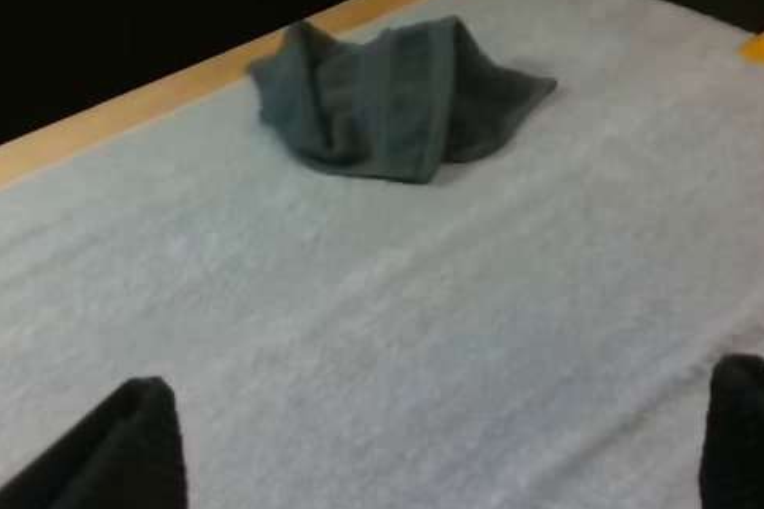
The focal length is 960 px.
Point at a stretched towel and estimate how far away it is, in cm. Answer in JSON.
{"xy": [406, 102], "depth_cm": 68.6}
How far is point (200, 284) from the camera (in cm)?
58.7
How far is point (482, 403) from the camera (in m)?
0.49
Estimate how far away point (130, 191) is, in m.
0.67
